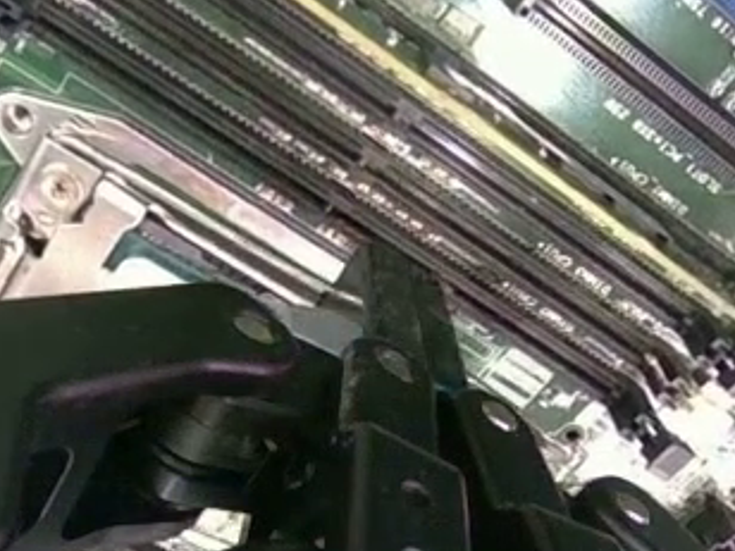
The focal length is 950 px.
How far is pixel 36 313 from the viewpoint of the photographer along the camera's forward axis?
0.307 feet

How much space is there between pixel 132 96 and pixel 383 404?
0.278 feet

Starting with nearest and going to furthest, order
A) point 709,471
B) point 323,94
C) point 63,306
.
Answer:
point 63,306 < point 323,94 < point 709,471

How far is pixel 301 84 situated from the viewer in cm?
16.5

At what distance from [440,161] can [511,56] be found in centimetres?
2.2

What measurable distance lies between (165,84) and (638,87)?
8.0 cm

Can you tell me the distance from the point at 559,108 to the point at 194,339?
0.09 metres

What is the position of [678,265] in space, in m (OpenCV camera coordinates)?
(0.059, -0.002, 0.182)

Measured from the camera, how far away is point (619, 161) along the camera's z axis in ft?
0.58

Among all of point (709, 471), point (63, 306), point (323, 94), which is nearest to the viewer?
point (63, 306)

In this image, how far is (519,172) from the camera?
0.17 meters

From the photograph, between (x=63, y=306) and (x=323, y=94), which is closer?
(x=63, y=306)

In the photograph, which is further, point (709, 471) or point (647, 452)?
point (709, 471)

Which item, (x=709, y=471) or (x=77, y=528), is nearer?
(x=77, y=528)

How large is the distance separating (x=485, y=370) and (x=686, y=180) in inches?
2.08

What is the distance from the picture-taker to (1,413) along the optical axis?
78 millimetres

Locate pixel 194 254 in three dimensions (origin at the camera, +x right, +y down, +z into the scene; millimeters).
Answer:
(-32, -4, 175)

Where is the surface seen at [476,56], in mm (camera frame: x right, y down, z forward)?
(18, -37, 166)

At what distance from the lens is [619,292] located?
0.606 ft

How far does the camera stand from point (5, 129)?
0.551ft

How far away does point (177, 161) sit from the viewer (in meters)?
0.17

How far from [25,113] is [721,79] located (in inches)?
4.84

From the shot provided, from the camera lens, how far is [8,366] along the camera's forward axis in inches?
3.31
